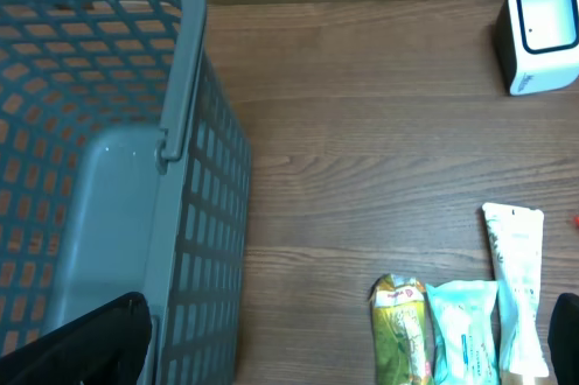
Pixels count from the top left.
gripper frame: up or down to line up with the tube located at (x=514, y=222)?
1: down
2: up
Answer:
1
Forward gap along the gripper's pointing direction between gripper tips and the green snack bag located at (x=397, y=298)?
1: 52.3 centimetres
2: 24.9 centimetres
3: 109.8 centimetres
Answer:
2
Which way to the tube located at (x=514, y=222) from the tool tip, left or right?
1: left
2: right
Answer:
2
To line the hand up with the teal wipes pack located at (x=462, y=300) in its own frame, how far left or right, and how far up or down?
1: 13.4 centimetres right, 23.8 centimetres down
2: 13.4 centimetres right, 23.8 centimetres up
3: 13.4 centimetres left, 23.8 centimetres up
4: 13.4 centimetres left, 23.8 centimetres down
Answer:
1
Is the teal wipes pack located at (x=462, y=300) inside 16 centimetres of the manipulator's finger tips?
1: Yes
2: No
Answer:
2
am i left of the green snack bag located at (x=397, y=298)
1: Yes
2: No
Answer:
1
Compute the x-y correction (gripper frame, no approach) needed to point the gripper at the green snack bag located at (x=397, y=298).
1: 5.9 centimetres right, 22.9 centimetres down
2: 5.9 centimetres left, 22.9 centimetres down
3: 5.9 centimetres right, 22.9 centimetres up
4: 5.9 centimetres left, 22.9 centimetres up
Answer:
1
